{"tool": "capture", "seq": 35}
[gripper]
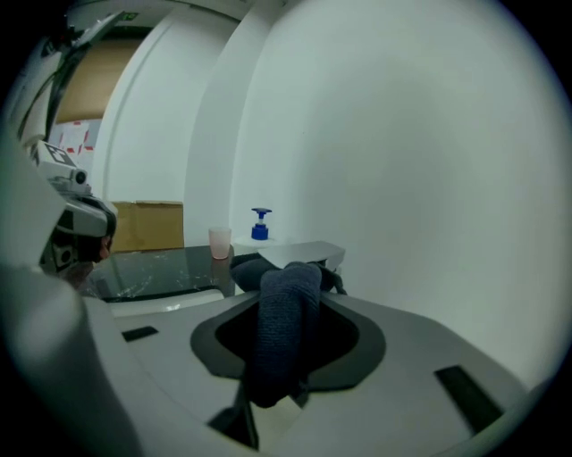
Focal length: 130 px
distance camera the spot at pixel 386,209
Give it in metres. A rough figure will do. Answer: Its depth is about 0.16 m.
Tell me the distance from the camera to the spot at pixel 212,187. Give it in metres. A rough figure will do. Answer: About 0.53 m from the camera.
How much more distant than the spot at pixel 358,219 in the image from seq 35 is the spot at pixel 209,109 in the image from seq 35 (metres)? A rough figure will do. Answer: About 0.25 m.
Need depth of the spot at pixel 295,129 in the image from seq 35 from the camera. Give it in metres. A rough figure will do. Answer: I'd estimate 0.27 m.
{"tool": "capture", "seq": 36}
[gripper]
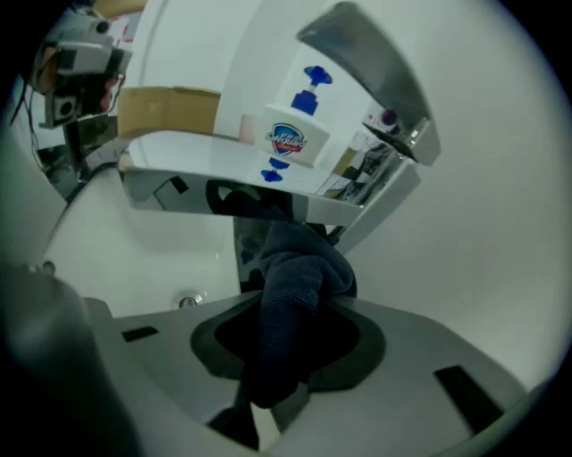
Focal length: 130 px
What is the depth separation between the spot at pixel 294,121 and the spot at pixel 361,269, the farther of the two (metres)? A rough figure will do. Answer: That's about 0.05 m.
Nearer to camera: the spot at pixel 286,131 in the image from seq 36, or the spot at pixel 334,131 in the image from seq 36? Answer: Looks like the spot at pixel 286,131 in the image from seq 36.
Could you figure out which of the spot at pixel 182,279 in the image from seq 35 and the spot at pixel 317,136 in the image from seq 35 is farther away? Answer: I think the spot at pixel 182,279 in the image from seq 35.
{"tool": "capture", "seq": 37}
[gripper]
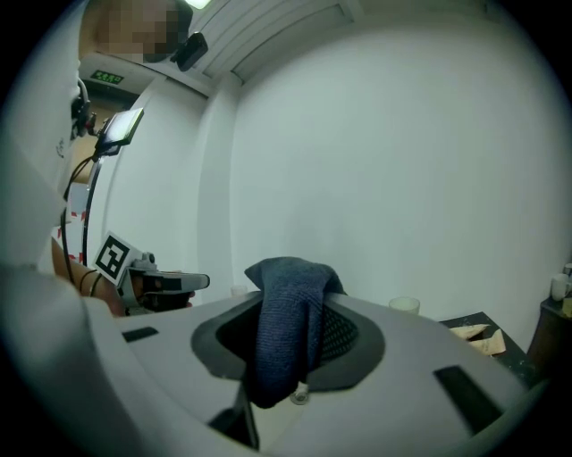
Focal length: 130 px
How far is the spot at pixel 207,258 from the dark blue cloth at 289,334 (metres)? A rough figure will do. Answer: It's about 0.72 m.
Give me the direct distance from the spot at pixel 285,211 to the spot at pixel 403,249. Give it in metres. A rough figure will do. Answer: That's roughly 0.45 m.
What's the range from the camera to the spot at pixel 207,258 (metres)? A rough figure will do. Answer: Its depth is about 0.64 m.
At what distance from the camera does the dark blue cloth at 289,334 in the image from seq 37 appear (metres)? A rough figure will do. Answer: Roughly 0.07 m.
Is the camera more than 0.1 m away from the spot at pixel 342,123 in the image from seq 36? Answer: Yes.
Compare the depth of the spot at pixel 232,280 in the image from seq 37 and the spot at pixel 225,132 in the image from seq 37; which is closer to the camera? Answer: The spot at pixel 232,280 in the image from seq 37.
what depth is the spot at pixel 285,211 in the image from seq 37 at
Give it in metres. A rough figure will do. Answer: Looks like 0.57 m.
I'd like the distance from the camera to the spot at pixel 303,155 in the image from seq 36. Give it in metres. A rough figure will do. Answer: Approximately 0.15 m.
